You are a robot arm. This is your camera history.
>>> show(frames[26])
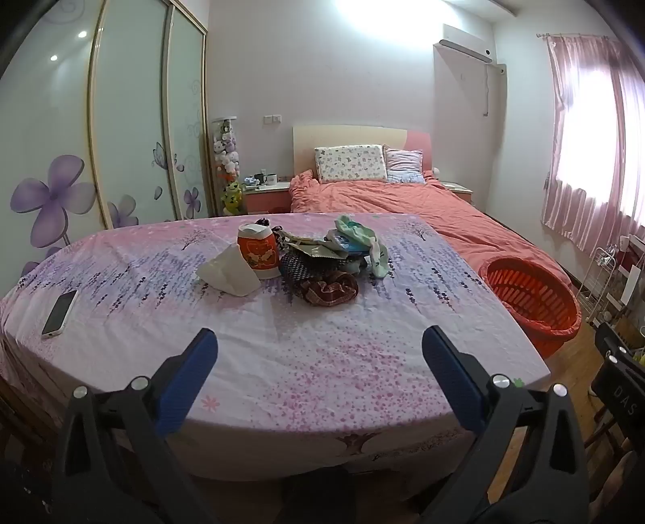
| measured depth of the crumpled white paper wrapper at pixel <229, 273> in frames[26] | 36.6 centimeters |
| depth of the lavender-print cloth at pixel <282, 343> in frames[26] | 28.9 centimeters |
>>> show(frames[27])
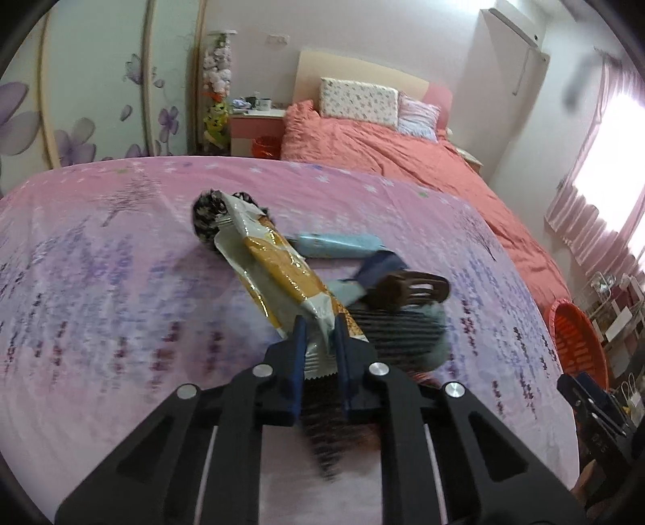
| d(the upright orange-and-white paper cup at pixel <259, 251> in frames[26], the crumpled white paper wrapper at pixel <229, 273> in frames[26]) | 6.0 centimeters |
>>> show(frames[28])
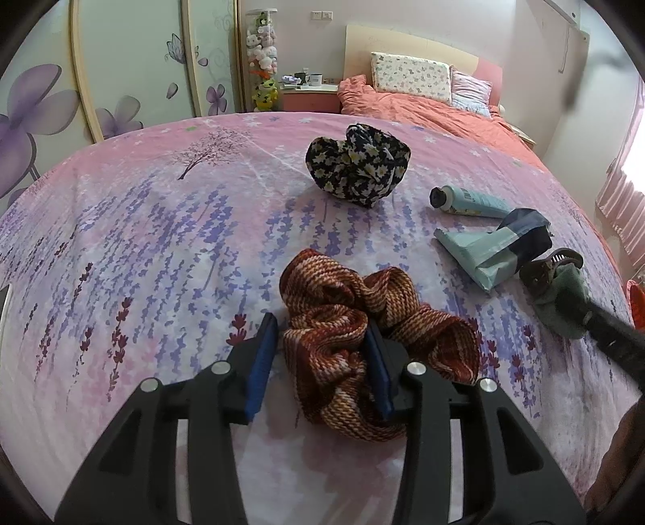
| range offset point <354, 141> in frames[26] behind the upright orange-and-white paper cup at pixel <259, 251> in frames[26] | 183.2 centimeters |
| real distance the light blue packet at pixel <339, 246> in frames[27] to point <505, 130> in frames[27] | 319.6 centimeters |
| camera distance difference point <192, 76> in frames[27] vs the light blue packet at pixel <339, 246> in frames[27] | 115.0 centimeters |
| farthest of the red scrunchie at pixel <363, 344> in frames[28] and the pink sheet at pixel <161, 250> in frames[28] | the pink sheet |
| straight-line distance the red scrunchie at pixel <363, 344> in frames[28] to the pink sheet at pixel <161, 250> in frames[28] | 15.3 centimeters |
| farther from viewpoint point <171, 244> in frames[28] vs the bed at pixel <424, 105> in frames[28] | the bed at pixel <424, 105> in frames[28] |
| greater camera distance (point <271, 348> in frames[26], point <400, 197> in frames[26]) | point <400, 197> in frames[26] |
